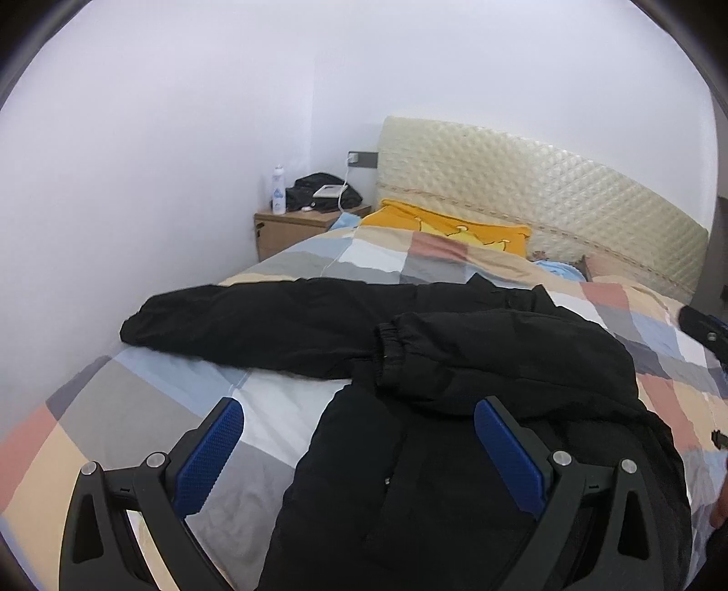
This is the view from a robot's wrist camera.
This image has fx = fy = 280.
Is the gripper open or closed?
It is open.
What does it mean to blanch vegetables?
Boil briefly, then cool in ice water.
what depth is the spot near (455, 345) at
34 cm
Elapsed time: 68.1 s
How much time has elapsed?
The elapsed time is 68.1 s.
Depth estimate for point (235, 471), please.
26 cm
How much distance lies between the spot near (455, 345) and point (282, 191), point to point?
110 cm
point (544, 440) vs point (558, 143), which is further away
Point (558, 143)
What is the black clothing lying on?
It is lying on a bed with a multicolored checked cover.
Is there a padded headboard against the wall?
Yes, there is a cream padded headboard against the wall.
